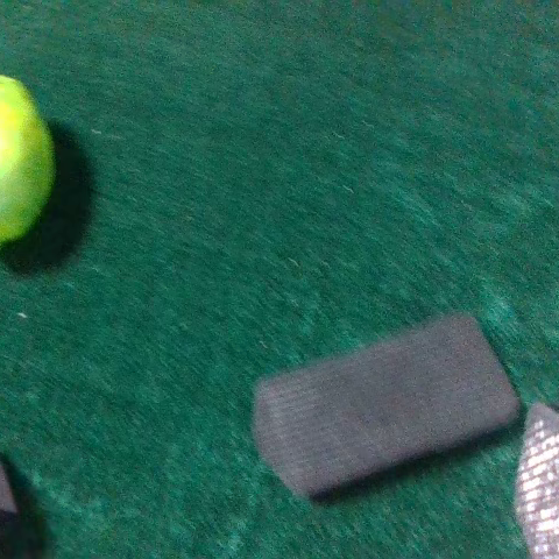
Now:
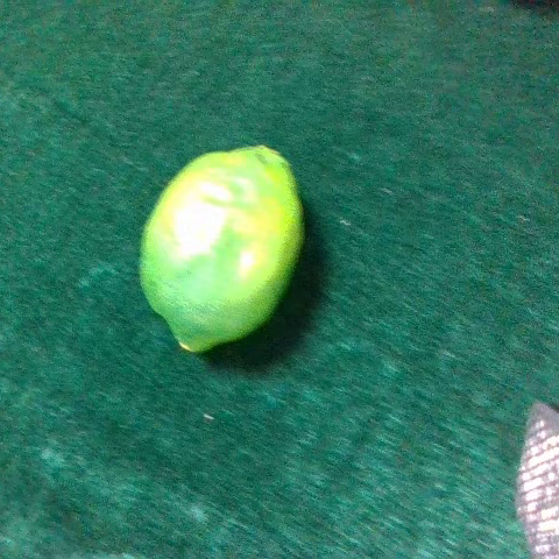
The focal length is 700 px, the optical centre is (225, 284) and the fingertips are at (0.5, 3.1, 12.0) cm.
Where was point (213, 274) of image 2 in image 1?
out of view
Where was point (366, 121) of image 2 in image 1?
[95, 53]
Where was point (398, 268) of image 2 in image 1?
[149, 156]
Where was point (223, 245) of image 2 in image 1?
out of view
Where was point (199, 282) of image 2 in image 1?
out of view
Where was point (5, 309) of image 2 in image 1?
out of view
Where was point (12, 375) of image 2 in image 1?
out of view
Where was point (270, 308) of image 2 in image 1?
[33, 194]
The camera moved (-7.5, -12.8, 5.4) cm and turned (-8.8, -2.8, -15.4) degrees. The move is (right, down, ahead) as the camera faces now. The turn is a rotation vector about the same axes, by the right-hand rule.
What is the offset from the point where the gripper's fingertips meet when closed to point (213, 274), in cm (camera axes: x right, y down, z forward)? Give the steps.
Same point in image 1: out of view, so can't triangulate
Depth by eye ≈ 26.6 cm
Right of the camera = (x − centre x) × depth ÷ focal length = (213 − 225) × 26.6 ÷ 700 = -0.5 cm
Down from the camera = (y − centre y) × depth ÷ focal length = (274 − 284) × 26.6 ÷ 700 = -0.4 cm
Offset = (right, down, depth) − fingertips = (-0.5, -0.4, 26.6) − (0.5, 3.1, 12.0) = (-1.0, -3.5, 14.6) cm
Is that point where the fingertips would close? no
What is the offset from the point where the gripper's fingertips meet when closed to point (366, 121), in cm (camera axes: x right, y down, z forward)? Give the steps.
Same point in image 1: (95, 53)
Lens distortion: small
Without the rotation = (95, 53) rotated by (8.8, 2.8, 15.4) degrees = (207, -95)
Shift in y = -95 − 121 = -216 px
Pixels from centre = -95 − 284 = -379 px
Depth = (focal length × move down − pixels from centre × move ahead) ÷ shift = (700 × (-12.8) − (-379) × 5.4) ÷ (-216) = (-8960 − (-2046.6)) ÷ (-216) = -6913.4 ÷ (-216) = 32.0 cm
Right of the camera = (x − centre x) × depth ÷ focal length = (366 − 225) × 32.0 ÷ 700 = 6.4 cm
Down from the camera = (y − centre y) × depth ÷ focal length = (121 − 284) × 32.0 ÷ 700 = -7.5 cm
Offset = (right, down, depth) − fingertips = (6.4, -7.5, 32.0) − (0.5, 3.1, 12.0) = (5.9, -10.6, 20.0) cm
Is that point where the fingertips would close? no
